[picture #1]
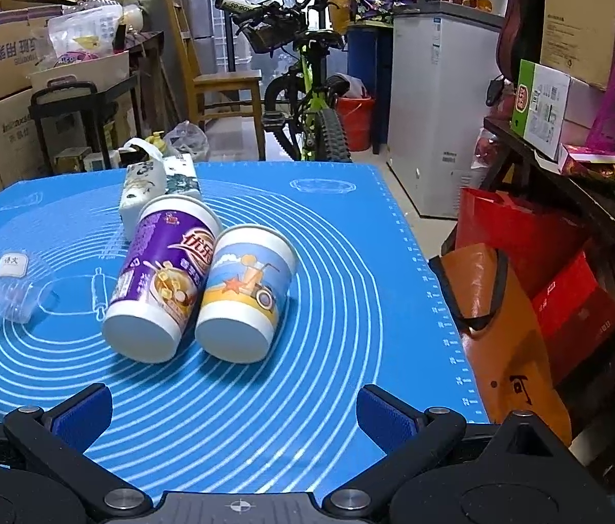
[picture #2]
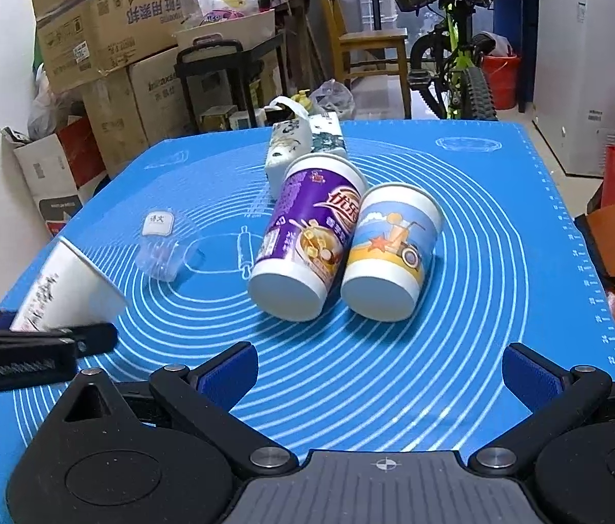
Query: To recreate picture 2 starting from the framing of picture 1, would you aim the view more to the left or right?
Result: left
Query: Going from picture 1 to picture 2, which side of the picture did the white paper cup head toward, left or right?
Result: right
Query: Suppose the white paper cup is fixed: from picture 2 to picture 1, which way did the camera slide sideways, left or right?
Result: right
